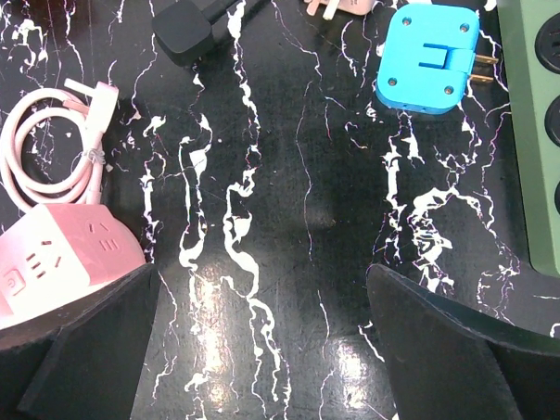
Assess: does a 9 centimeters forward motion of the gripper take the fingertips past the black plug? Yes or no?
no
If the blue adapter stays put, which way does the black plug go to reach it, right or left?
right
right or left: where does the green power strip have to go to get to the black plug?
left
